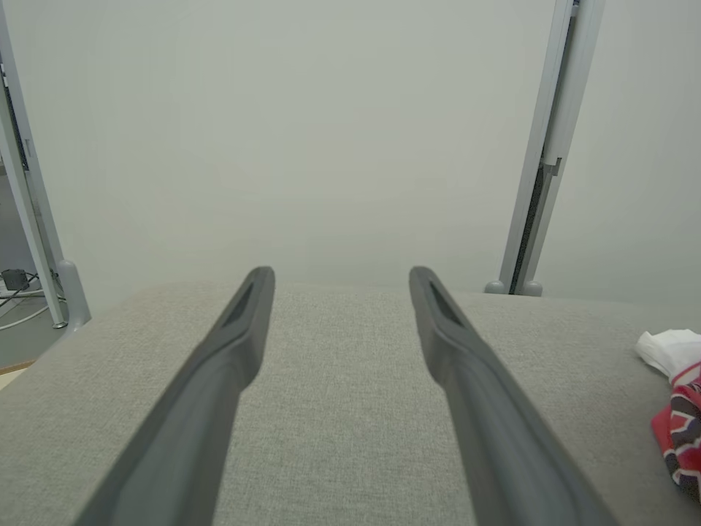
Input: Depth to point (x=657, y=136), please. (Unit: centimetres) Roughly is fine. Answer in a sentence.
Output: Looking through the camera, point (x=657, y=136) is about 63 cm away.
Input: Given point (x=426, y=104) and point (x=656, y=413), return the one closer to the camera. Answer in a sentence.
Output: Point (x=426, y=104) and point (x=656, y=413) differ in depth, and the closer of them is point (x=656, y=413).
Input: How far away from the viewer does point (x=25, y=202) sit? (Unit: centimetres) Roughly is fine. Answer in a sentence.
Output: The depth of point (x=25, y=202) is 85 cm.
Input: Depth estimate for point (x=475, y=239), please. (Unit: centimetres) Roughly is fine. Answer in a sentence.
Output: The camera's distance to point (x=475, y=239) comes out to 73 cm.
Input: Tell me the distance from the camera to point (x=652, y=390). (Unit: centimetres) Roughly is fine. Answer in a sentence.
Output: The z-distance from the camera to point (x=652, y=390) is 30 cm.
